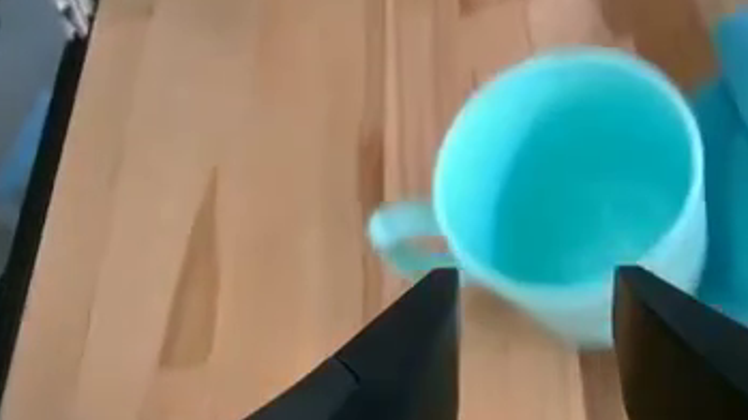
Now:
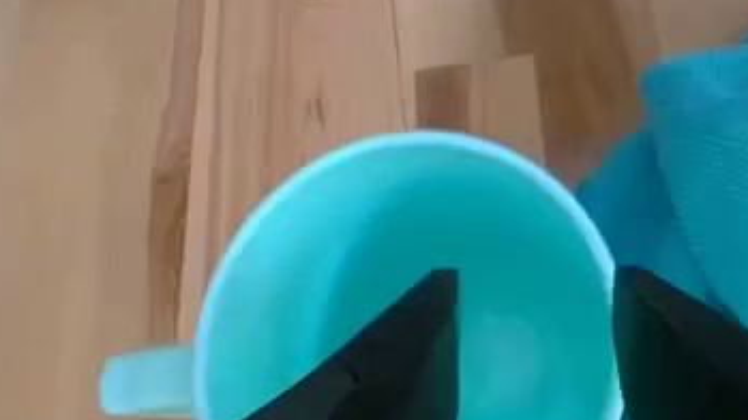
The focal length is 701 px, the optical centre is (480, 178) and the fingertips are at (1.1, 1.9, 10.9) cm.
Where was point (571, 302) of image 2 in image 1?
[674, 177]
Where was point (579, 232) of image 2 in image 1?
[682, 123]
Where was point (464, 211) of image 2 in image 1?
[597, 113]
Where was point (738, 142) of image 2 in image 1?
out of view
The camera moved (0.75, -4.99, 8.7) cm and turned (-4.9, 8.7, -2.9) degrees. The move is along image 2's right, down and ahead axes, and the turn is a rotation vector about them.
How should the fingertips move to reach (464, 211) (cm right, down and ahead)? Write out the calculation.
In image 1: (597, 113)
Lens distortion: small
With the camera's turn undone = (597, 113) rotated by (4.9, -8.7, 2.9) degrees = (495, 56)
Parallax in y = 56 - 211 = -155 px
Pixels from centre = 56 - 178 = -122 px
Depth = (focal length * move down - pixels from centre * move ahead) / parallax = (701 * (-4.99) - (-122) * 8.7) / (-155) = (-3497.99 - (-1061.4)) / (-155) = -2436.59 / (-155) = 15.7 cm
Right of the camera = (x - centre x) * depth / focal length = (464 - 480) * 15.7 / 701 = -0.4 cm
Down from the camera = (y - centre y) * depth / focal length = (211 - 178) * 15.7 / 701 = 0.7 cm
From the fingertips = (right, down, depth) - fingertips = (-0.4, 0.7, 15.7) - (1.1, 1.9, 10.9) = (-1.5, -1.2, 4.8) cm
If I closed now, would that point be between the fingertips? no
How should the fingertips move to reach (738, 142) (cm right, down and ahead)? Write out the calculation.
In image 1: out of view, so can't triangulate
Depth: about 17.9 cm
Right of the camera = (x - centre x) * depth / focal length = (738 - 480) * 17.9 / 701 = 6.6 cm
Down from the camera = (y - centre y) * depth / focal length = (142 - 178) * 17.9 / 701 = -0.9 cm
From the fingertips = (right, down, depth) - fingertips = (6.6, -0.9, 17.9) - (1.1, 1.9, 10.9) = (5.5, -2.8, 7.0) cm
If I closed now, would that point be between the fingertips? no
